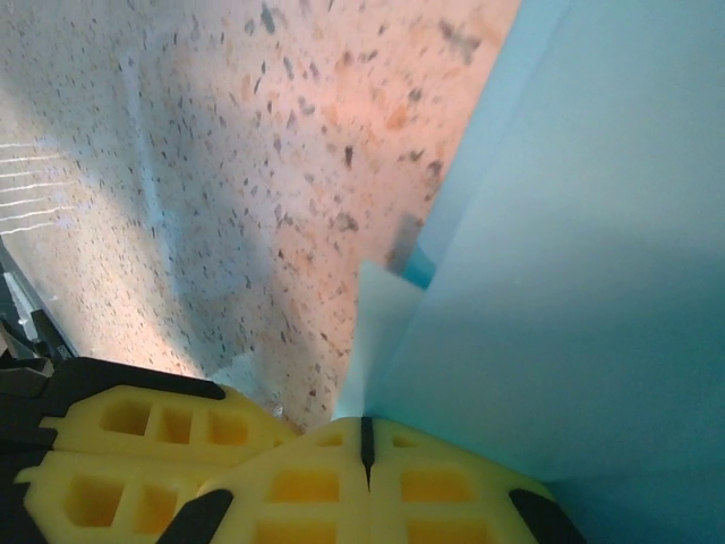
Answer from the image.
Is the surface at [395, 171] out past 3.5 cm from the camera? Answer yes or no.
yes
ok so the surface at [31, 128] and the surface at [73, 130], which one is further away from the camera in this shot
the surface at [31, 128]
How far does the camera sit from the surface at [627, 273] (centimeters)?
approximately 4.9 cm
how far away is the surface at [395, 171] from the surface at [73, 130]
Use centimeters.
approximately 17.5 cm
What's the camera depth reading for the surface at [27, 346] (centimeters)?
approximately 43.6 cm
